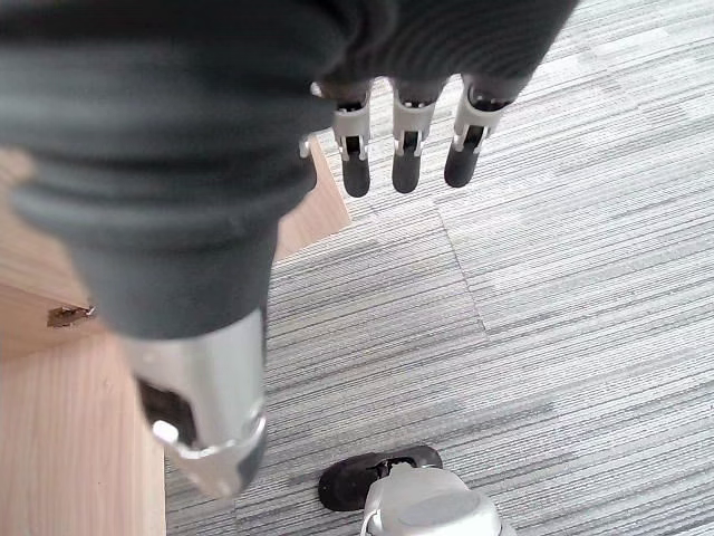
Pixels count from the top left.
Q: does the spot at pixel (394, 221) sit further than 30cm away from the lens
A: yes
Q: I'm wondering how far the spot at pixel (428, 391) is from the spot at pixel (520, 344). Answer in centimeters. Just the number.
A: 15.1
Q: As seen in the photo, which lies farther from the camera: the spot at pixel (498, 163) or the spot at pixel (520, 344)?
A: spot at pixel (498, 163)
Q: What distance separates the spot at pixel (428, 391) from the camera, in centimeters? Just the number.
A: 51.2
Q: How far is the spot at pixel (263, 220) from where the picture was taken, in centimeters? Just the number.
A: 6.5
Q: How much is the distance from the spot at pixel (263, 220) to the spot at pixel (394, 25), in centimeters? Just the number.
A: 4.6
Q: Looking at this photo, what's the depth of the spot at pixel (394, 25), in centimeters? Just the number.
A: 6.9
